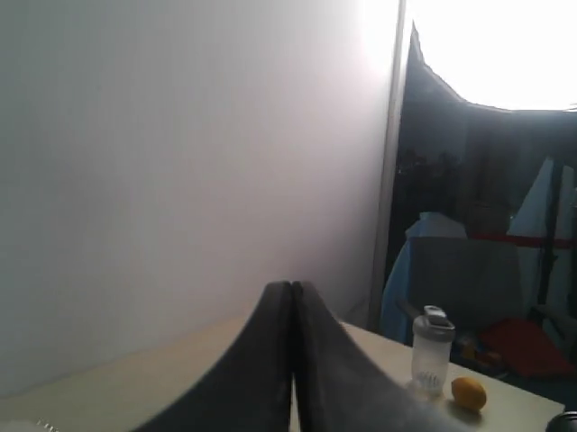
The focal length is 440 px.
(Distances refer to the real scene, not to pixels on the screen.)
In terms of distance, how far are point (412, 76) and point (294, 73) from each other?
79.2 cm

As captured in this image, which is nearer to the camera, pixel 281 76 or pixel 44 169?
pixel 44 169

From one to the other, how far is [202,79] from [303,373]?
0.902 meters

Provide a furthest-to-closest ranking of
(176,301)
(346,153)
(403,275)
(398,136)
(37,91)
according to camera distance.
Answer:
(403,275), (398,136), (346,153), (176,301), (37,91)

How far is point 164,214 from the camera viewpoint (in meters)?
0.901

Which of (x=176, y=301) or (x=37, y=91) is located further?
(x=176, y=301)

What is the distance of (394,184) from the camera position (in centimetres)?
167.1

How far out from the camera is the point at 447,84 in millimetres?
1723

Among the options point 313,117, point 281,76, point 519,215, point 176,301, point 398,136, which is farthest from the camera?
point 519,215

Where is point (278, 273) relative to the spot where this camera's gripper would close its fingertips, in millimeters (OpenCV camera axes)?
(-25, 181, 1098)

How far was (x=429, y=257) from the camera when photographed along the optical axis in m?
1.719

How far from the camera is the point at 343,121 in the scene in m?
1.363

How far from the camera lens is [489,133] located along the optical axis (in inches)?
99.47

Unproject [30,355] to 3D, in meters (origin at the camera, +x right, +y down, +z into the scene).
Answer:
(-0.425, 0.265, 0.743)

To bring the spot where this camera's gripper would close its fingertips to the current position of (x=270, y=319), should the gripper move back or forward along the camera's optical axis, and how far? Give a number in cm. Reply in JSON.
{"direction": "back", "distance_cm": 2.6}

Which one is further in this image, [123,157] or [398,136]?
[398,136]

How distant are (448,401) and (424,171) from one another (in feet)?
6.714

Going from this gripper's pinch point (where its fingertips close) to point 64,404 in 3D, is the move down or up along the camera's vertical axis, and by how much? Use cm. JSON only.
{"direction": "down", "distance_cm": 30.6}

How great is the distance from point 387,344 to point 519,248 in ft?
4.169

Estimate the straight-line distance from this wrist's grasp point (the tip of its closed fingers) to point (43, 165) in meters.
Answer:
0.710

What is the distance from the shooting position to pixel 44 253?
2.406 feet

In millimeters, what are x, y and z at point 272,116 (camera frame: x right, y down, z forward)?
(-35, -199, 1111)

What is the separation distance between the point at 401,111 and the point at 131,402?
4.285 ft

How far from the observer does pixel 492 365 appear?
4.896 feet

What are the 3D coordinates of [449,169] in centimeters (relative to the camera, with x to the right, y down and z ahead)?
(97.8, -15.7, 268.0)

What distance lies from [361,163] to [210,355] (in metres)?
0.815

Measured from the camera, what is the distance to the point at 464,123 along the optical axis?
2.642m
